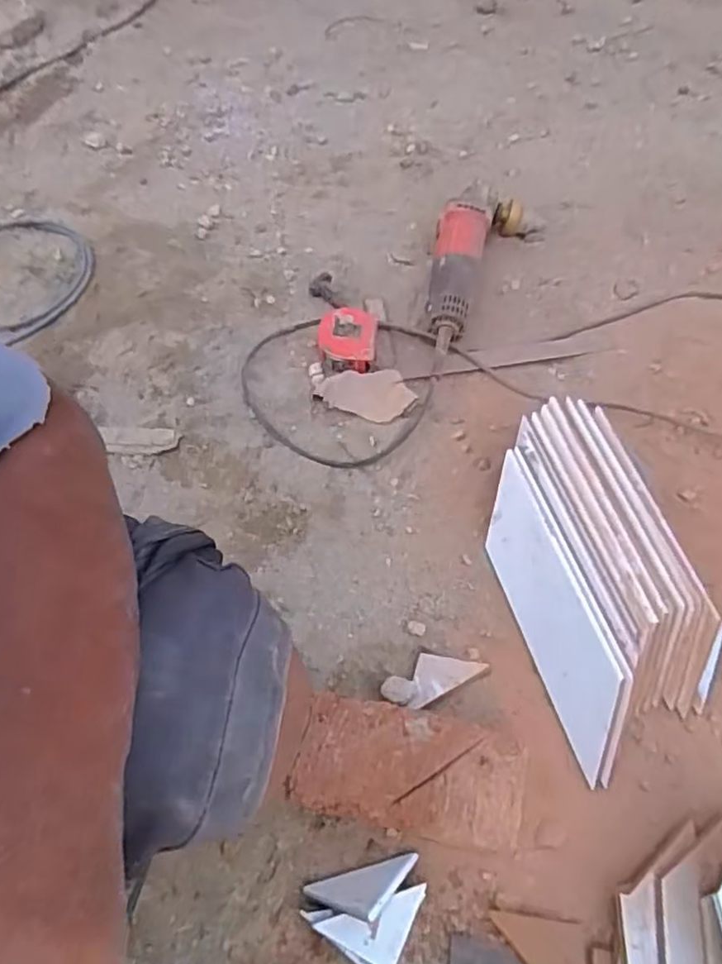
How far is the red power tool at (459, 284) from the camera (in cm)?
82.3
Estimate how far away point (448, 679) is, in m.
0.592
